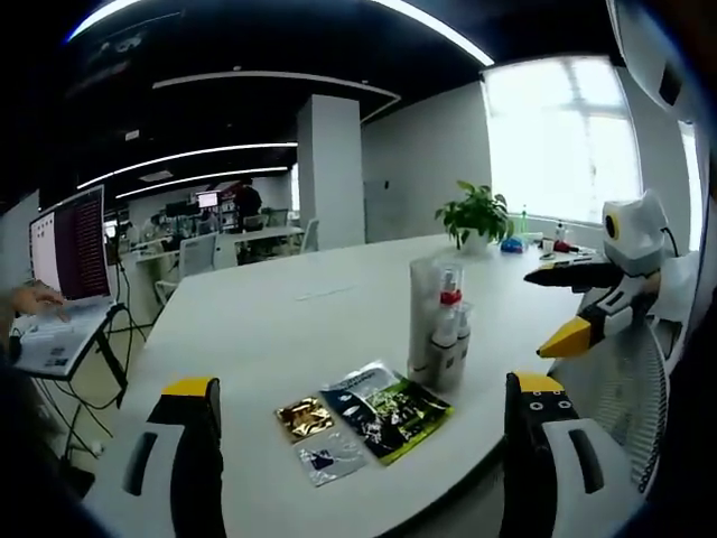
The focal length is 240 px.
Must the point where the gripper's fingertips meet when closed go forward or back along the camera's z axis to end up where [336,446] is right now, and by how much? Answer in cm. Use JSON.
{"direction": "forward", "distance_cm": 9.3}

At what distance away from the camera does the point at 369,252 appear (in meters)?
1.202

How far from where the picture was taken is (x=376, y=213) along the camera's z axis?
12.968 feet

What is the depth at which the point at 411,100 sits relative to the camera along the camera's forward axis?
291.2 centimetres

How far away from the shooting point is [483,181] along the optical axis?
2341mm

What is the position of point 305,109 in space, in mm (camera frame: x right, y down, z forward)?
(-846, -2330, 2818)

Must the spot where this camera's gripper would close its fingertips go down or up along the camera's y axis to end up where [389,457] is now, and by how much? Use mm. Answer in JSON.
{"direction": "down", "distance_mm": 154}

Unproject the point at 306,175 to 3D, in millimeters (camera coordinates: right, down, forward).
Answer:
(-787, -1299, 3043)

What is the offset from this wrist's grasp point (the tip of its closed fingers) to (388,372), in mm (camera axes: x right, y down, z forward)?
(41, 109, 218)

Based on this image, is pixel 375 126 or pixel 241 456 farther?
pixel 375 126

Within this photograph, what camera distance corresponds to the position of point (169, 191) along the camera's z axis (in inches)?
160.31

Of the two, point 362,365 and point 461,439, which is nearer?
point 461,439

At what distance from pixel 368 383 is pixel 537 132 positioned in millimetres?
2747

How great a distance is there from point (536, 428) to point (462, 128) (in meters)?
3.159

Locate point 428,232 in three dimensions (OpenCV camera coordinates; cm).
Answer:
(89.4, -50.6, 315.5)

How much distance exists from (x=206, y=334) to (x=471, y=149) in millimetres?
2979

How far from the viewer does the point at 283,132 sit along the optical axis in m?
4.065

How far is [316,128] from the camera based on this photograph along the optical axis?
2.730 m

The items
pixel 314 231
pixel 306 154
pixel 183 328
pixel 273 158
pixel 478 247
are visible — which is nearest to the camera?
pixel 183 328

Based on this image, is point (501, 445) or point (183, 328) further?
point (183, 328)

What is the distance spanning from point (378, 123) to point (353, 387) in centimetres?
425.3

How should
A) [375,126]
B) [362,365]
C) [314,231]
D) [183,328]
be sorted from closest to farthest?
[362,365] < [183,328] < [314,231] < [375,126]

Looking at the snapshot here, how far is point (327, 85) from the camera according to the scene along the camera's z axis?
2577mm

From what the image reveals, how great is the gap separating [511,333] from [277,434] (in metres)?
0.455

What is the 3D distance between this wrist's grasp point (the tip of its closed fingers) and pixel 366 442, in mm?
177

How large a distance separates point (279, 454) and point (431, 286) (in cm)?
27.5

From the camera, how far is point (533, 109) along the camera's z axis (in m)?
1.578
